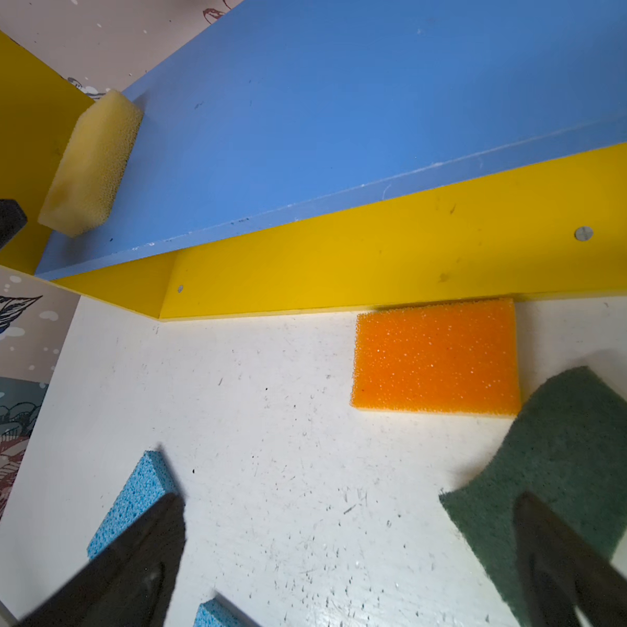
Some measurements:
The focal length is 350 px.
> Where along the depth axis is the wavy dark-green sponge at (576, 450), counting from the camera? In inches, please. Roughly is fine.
7
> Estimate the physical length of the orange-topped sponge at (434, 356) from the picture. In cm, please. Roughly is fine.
11
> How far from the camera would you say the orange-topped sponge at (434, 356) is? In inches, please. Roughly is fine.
9
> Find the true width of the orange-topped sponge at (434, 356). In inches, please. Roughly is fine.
3
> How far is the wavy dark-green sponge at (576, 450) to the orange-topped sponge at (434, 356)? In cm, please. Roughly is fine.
9
